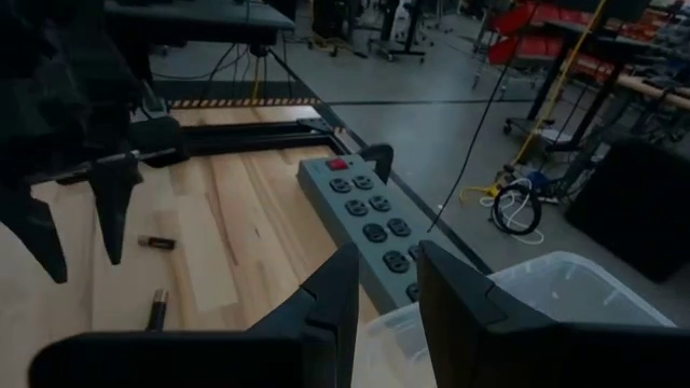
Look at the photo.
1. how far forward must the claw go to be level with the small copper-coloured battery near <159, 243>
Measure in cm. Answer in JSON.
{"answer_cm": 27.3}
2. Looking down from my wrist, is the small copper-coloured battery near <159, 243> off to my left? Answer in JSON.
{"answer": true}
